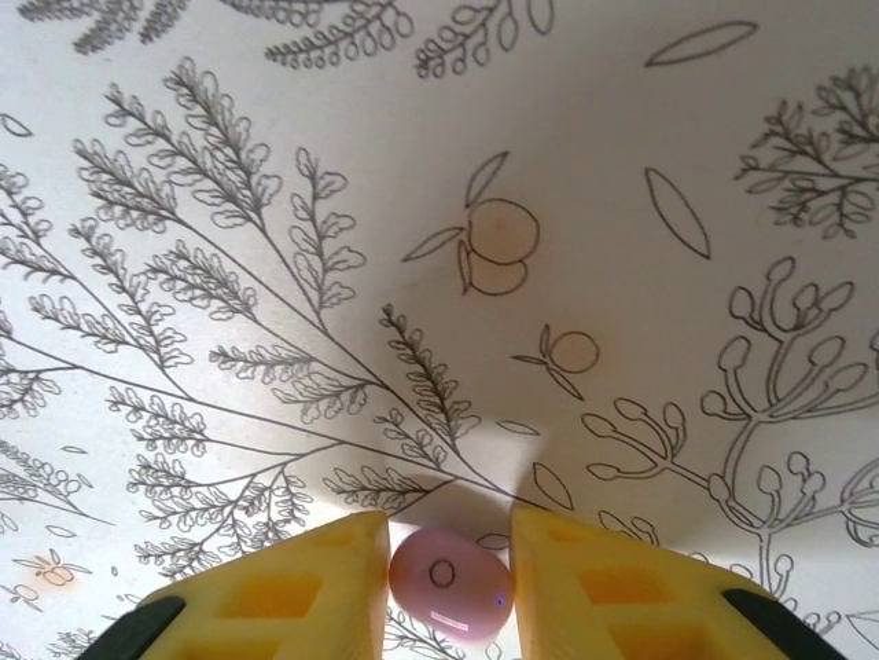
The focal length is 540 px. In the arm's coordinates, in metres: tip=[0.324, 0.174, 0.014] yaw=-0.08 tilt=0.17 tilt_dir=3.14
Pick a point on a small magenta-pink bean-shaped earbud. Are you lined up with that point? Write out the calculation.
Small magenta-pink bean-shaped earbud: at (449, 583)
Where the gripper would land: (450, 534)
Offset right in the picture ≈ 0.000 m
Offset up in the picture ≈ -0.005 m
Picture right, in the arm's axes = (cos(yaw), sin(yaw)) = (cos(-0.08), sin(-0.08)) = (0.997, -0.080)
Picture up, in the arm's axes = (-sin(yaw), cos(yaw)) = (0.080, 0.997)
Move = offset right × picture right + offset up × picture up = 0.000 × (0.997, -0.080) + (-0.005) × (0.080, 0.997) = (0.000, -0.005) m
Goal = tip + move = (0.324, 0.174) + (0.000, -0.005) = (0.324, 0.169) m
Length of the move = √(0.000² + (-0.005)²) = 0.005 m
Lined up (within 0.02 m)? 0.005 < 0.02, so yes
